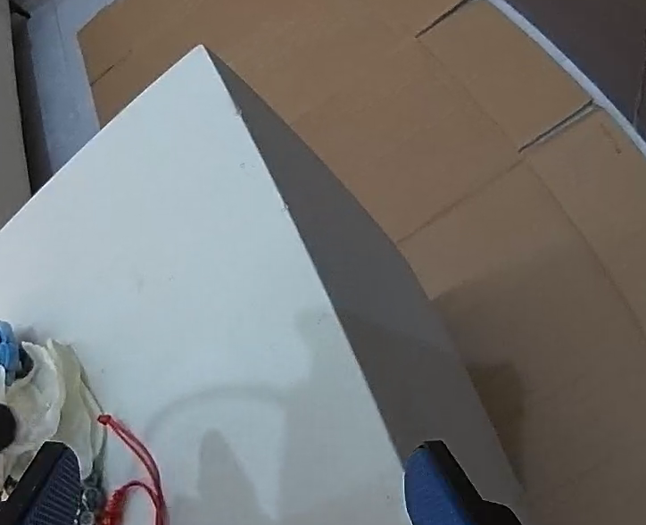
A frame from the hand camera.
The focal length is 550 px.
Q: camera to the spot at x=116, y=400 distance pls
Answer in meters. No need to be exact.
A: Roughly 0.21 meters.
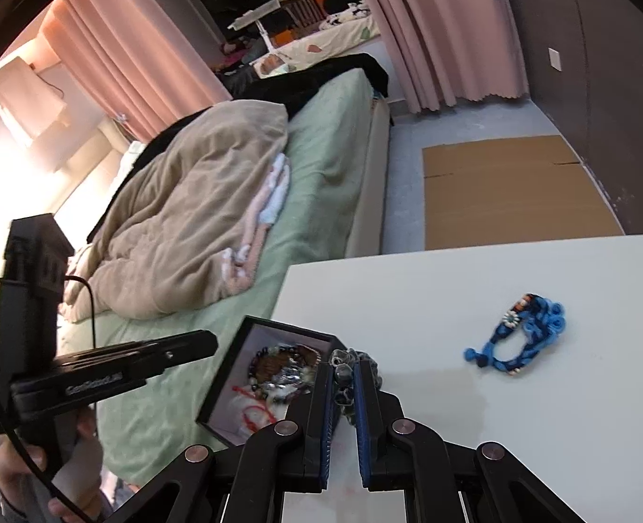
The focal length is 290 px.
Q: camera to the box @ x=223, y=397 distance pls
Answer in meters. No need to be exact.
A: Roughly 0.24 meters.
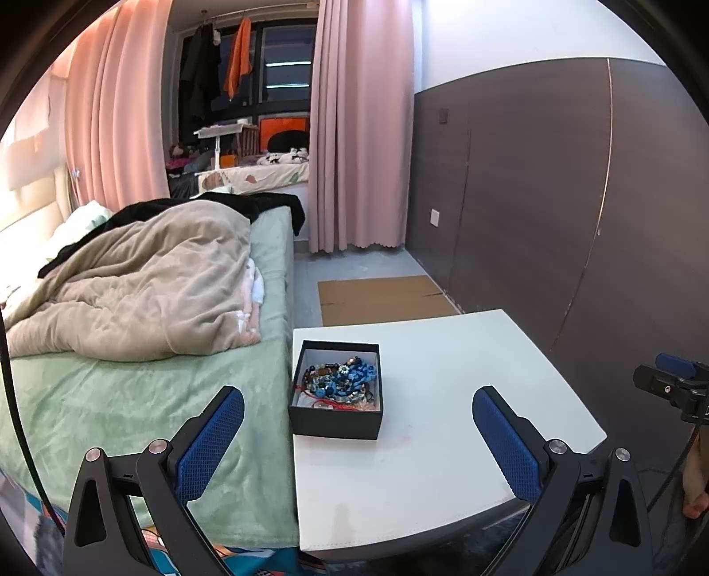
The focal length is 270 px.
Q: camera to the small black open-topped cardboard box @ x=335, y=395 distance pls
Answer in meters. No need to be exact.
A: Roughly 0.33 meters.
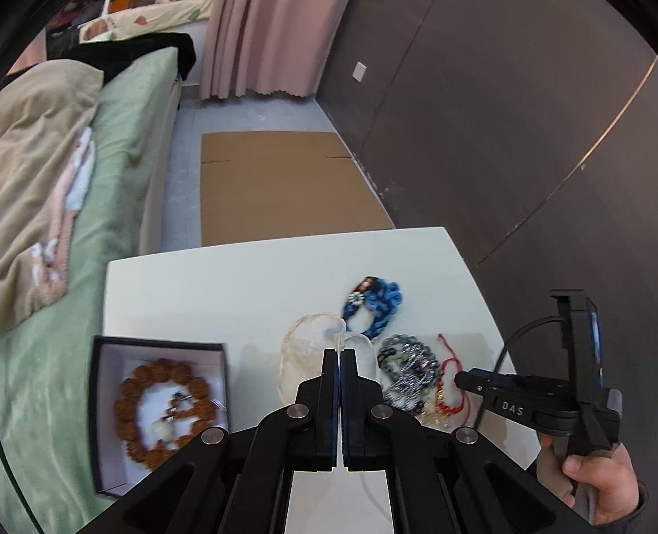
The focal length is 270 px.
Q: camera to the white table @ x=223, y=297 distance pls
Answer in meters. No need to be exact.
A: Roughly 0.24 meters.
